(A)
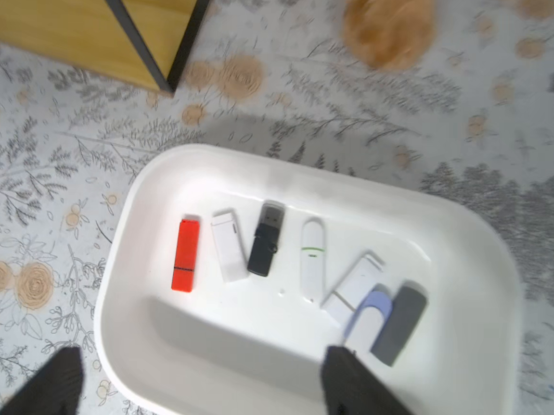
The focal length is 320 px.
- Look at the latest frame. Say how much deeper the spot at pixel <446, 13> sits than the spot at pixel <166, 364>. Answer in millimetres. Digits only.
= 75
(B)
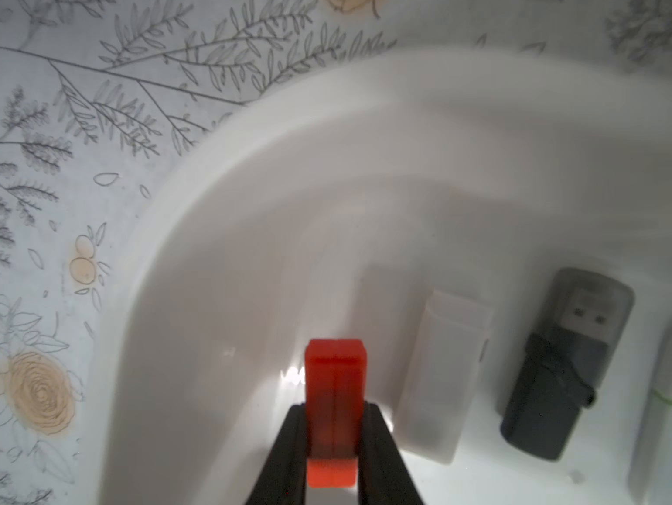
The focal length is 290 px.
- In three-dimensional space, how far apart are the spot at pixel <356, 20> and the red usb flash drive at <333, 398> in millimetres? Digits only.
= 110
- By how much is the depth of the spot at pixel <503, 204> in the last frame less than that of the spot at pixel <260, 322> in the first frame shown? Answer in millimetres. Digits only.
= 180
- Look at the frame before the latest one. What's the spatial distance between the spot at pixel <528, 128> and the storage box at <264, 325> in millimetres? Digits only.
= 258
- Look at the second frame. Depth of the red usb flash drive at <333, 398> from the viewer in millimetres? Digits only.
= 85
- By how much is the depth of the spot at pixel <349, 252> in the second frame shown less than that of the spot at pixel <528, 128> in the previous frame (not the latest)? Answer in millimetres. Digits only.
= 208
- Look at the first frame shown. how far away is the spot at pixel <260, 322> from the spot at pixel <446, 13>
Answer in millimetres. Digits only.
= 302
